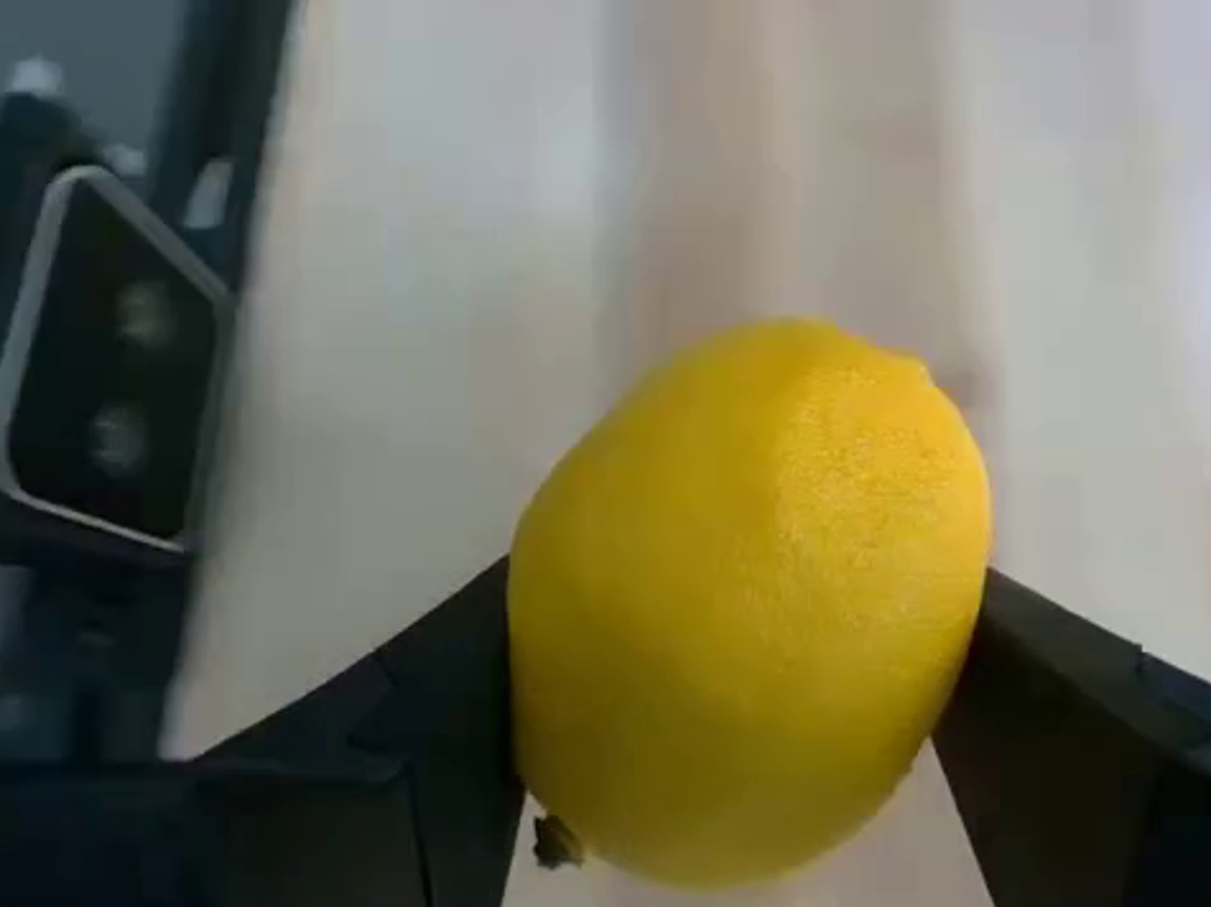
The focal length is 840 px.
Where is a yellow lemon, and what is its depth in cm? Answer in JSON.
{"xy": [748, 599], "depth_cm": 6.9}
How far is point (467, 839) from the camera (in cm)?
7.2
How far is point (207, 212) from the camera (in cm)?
15.0
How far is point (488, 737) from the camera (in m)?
0.08
